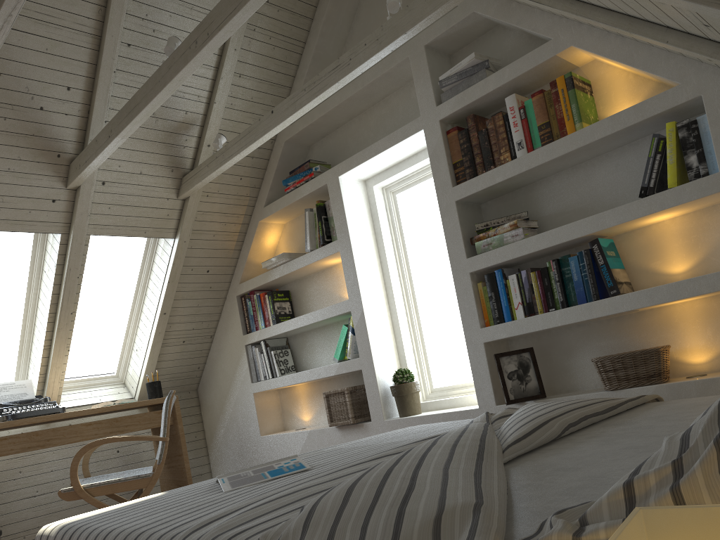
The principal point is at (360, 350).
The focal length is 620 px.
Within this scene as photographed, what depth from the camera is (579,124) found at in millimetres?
2395

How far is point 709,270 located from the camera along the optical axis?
228 cm

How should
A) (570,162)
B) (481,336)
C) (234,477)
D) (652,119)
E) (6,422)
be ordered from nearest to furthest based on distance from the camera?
1. (234,477)
2. (652,119)
3. (570,162)
4. (481,336)
5. (6,422)

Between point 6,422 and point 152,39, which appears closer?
point 152,39

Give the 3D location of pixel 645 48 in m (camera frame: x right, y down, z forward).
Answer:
(1.01, -1.06, 2.17)

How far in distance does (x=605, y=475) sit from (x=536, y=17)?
7.14ft

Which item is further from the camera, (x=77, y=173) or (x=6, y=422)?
(x=6, y=422)

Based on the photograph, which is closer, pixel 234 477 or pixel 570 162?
pixel 234 477

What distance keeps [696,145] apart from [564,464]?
5.23 ft

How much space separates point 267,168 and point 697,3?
2.92m

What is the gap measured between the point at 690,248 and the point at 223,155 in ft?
7.14

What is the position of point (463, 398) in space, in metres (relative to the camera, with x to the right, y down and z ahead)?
(0.52, 0.24, 3.11)

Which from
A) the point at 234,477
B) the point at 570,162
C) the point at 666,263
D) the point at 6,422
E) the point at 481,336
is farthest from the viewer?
the point at 6,422

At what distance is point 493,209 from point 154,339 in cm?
228

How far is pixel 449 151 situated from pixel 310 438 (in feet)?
5.93

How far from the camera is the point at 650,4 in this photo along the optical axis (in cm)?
149

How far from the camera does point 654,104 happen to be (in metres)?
2.17

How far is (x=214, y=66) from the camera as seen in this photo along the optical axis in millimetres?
3154

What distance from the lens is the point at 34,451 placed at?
372cm

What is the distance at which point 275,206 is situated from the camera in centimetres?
371

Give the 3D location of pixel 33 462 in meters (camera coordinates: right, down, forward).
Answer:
(-1.96, 0.67, 3.71)

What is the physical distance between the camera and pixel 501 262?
266 centimetres

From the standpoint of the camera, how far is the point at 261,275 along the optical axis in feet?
12.7
